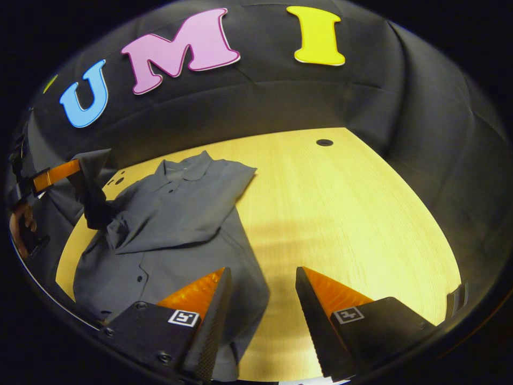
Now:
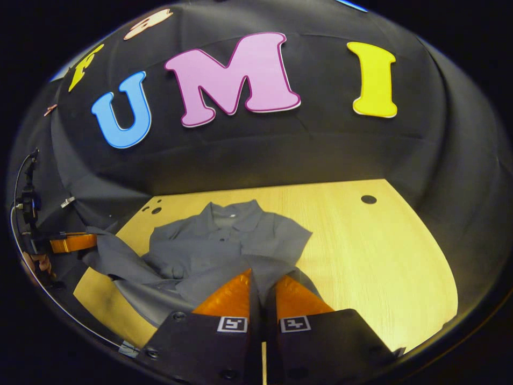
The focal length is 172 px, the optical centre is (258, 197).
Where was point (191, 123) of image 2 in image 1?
[141, 90]
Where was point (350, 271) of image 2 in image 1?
[300, 207]
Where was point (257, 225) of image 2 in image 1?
[205, 172]
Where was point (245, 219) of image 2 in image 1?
[194, 168]
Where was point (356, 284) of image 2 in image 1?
[308, 220]
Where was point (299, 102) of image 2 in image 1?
[238, 57]
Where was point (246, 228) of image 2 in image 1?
[194, 177]
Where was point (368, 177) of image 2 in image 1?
[325, 126]
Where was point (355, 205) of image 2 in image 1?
[309, 147]
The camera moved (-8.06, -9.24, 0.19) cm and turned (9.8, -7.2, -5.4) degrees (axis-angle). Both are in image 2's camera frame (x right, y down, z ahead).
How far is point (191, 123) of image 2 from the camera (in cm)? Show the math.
Match in image 1: (141, 90)
Lens distortion: too large to triangulate
Depth ≈ 46.5 cm
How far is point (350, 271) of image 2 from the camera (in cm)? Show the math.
Match in image 1: (300, 207)
Lens distortion: too large to triangulate
Depth ≈ 29.4 cm
